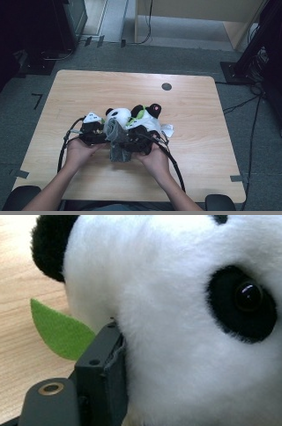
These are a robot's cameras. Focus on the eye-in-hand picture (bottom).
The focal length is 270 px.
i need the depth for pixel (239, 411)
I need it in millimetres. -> 76mm
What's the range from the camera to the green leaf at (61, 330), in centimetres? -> 14.3cm
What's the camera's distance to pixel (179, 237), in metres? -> 0.091m
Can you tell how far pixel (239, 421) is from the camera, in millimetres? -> 77mm
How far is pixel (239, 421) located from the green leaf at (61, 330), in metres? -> 0.099m
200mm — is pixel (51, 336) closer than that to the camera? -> Yes
